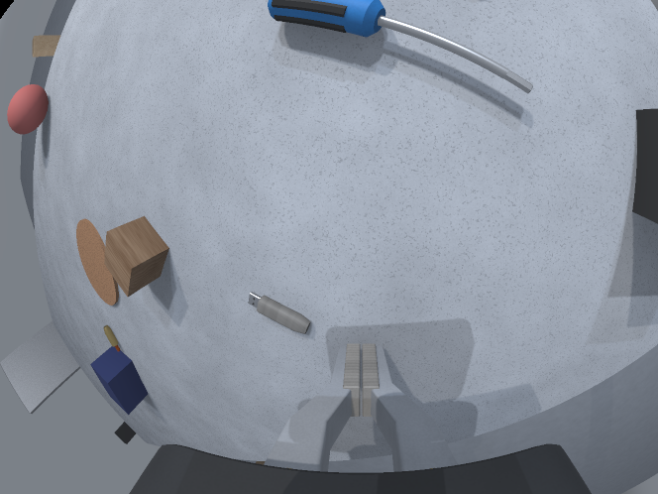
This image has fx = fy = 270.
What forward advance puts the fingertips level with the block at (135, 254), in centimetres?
It's 0.5 cm.
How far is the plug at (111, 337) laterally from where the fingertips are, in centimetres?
About 32.7 cm left, I think.
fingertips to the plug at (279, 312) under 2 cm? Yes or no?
No.
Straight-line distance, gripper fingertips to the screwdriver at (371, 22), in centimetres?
Something like 14.4 cm.
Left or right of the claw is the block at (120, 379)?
Left, judging by the image.
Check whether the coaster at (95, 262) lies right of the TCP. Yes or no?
No.
